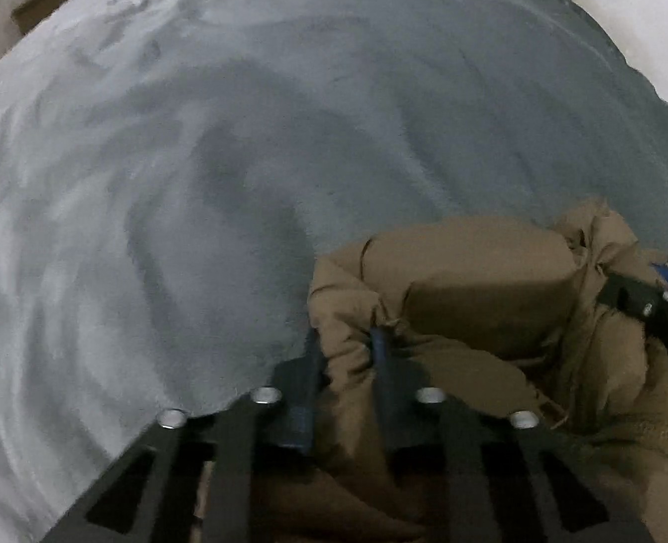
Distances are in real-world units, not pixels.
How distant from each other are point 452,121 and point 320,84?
0.096 metres

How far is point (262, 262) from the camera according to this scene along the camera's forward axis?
0.444ft

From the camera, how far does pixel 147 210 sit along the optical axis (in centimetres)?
13.2

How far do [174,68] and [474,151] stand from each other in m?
0.231

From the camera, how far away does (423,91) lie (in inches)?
7.85

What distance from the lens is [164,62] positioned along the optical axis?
0.587ft

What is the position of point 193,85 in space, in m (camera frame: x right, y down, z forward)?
(-0.099, -0.129, 0.170)

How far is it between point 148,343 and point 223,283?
0.145 ft

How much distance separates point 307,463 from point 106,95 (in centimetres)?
26.5

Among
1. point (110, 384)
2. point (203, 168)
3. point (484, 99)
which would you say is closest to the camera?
point (110, 384)

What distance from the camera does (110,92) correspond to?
160 millimetres

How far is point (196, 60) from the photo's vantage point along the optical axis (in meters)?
0.182

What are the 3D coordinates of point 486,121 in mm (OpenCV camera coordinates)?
(118, -116, 198)

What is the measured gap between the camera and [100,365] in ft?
0.349

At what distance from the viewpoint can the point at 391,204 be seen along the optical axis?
0.511ft

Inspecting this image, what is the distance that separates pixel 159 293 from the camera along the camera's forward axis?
12.3 centimetres

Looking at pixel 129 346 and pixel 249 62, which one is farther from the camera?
pixel 249 62

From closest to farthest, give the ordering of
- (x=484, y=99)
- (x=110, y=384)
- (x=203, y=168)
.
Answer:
1. (x=110, y=384)
2. (x=203, y=168)
3. (x=484, y=99)

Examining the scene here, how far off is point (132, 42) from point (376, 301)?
333 millimetres

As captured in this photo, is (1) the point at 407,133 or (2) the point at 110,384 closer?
(2) the point at 110,384

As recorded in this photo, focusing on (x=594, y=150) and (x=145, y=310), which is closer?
(x=145, y=310)

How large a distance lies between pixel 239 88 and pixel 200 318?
0.150 metres

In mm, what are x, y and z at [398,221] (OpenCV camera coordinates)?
(32, -25, 152)
